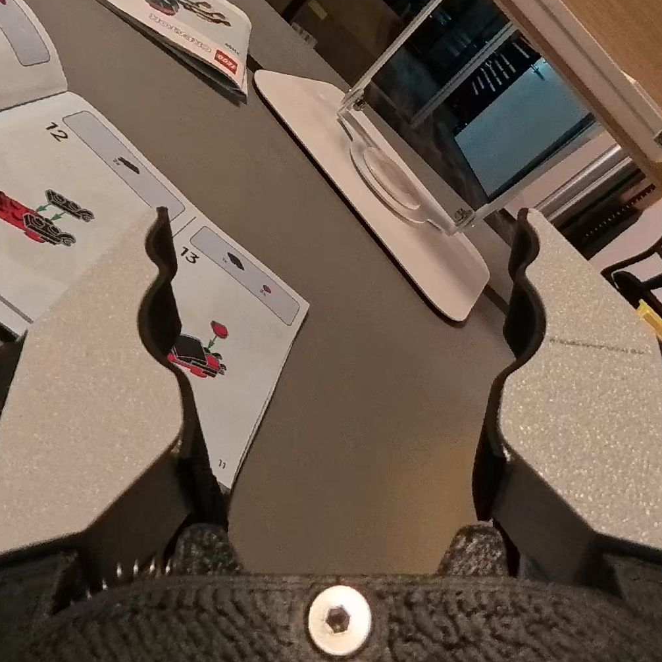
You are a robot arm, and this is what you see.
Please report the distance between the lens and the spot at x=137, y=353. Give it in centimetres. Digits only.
9
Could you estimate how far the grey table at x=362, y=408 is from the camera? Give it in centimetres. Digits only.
23
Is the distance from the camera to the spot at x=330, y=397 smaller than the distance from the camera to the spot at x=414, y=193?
yes
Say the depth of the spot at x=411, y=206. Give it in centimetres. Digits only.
39
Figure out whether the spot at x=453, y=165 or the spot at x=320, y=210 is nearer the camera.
spot at x=320, y=210
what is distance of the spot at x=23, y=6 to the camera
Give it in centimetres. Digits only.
19
